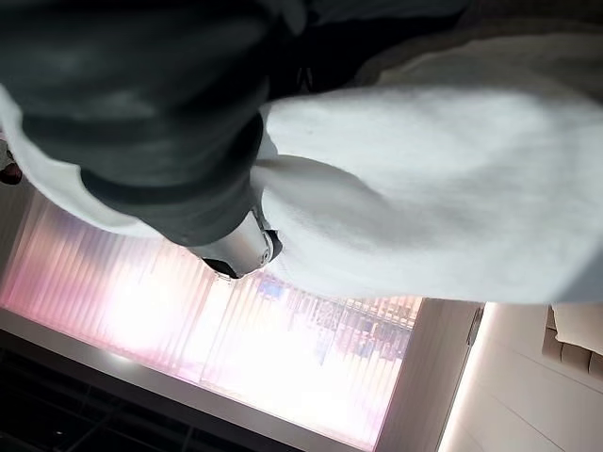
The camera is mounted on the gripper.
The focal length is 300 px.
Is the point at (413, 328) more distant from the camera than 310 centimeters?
no
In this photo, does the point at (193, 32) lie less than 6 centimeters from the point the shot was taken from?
no
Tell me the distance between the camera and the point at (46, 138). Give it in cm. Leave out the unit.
12.4
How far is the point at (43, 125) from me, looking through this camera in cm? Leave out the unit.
11.9
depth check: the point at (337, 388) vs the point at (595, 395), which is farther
point at (337, 388)
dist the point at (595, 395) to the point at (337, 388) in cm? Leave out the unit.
124.1
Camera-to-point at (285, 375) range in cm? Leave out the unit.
193.6
